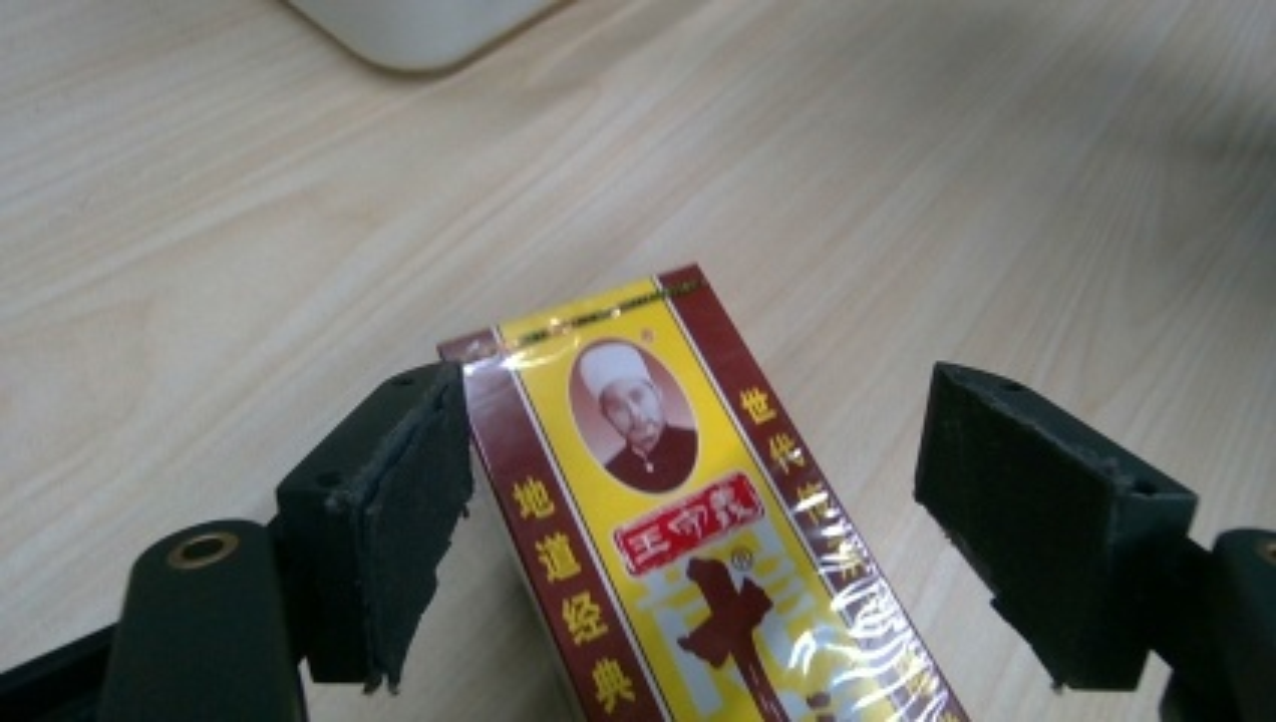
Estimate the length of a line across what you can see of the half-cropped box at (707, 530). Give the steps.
True span: about 5.8 cm
Opposite edges: (539, 598), (829, 481)
Span in pixels = sqrt((829 - 539)^2 + (598 - 481)^2) = 313 px
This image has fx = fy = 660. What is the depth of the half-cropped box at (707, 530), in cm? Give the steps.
Depth = focal length * true span / span in pixels = 660 * 5.8 / 313 = 12.2 cm
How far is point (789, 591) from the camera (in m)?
0.115
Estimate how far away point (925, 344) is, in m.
0.178
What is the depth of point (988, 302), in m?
0.188
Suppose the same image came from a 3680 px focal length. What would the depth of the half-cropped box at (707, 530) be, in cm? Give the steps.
Depth = focal length * true span / span in pixels = 3680 * 5.8 / 313 = 68.2 cm
